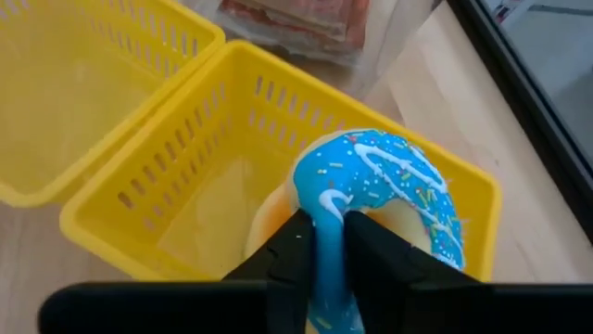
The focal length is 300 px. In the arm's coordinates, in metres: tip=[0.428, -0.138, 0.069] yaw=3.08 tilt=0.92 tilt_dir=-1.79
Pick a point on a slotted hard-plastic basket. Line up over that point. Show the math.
Slotted hard-plastic basket: at (159, 214)
Where the gripper would land: (326, 219)
Error right in the picture ≈ -0.070 m
Error up in the picture ≈ 0.017 m
Picture right, in the arm's axes = (cos(yaw), sin(yaw)) = (cos(3.08), sin(3.08)) = (-0.998, 0.062)
Picture up, in the arm's axes = (-sin(yaw), cos(yaw)) = (-0.062, -0.998)
Move = error right × picture right + error up × picture up = -0.070 × (-0.998, 0.062) + 0.017 × (-0.062, -0.998) = (0.069, -0.021) m
New position = tip + move = (0.428, -0.138) + (0.069, -0.021) = (0.497, -0.159) m
Distance to move = √(0.069² + (-0.021)²) = 0.072 m
Lined up already (within 0.02 m)? 0.072 ≥ 0.02, so no
